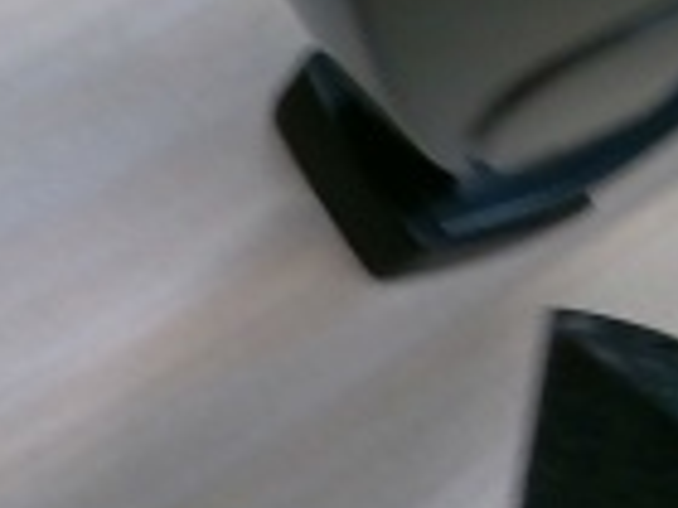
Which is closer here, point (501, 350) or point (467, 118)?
point (467, 118)

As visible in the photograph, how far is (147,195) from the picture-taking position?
198mm

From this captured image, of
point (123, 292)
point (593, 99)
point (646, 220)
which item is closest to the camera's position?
point (593, 99)

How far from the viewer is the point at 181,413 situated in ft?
0.599

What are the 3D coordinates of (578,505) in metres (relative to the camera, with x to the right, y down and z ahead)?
(0.022, 0.023, 0.102)

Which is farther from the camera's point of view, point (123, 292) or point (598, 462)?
point (123, 292)

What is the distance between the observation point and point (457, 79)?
122mm

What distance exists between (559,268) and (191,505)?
0.300ft

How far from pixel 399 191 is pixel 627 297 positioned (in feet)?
0.184

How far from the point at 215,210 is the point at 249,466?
50mm

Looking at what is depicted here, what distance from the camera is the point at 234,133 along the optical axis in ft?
0.692

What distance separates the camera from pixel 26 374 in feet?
0.575

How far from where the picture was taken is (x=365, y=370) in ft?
0.654

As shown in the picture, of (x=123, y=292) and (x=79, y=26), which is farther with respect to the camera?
(x=79, y=26)

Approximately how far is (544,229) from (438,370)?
0.038 m

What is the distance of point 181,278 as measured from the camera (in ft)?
0.636

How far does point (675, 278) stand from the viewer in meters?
0.234

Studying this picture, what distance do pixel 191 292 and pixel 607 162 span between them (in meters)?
0.087

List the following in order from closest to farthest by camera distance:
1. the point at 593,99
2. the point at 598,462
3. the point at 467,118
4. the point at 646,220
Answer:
1. the point at 598,462
2. the point at 467,118
3. the point at 593,99
4. the point at 646,220

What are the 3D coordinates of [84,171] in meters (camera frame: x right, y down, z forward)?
(-0.048, -0.016, 0.196)

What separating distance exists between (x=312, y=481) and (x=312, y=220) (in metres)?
0.052

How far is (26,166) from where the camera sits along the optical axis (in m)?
0.192

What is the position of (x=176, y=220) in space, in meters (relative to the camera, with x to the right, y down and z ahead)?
(-0.031, -0.006, 0.198)
